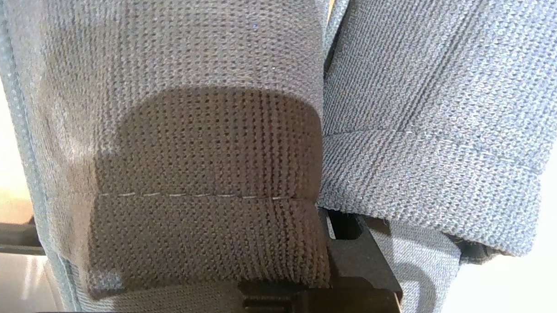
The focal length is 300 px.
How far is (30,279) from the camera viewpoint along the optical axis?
0.293 meters

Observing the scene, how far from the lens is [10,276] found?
29.1cm

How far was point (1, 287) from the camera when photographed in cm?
29.3

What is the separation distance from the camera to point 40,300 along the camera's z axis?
298 millimetres

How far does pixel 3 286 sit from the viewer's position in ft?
0.961

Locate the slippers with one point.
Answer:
(200, 152)

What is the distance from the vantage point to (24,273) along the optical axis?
29.1 cm
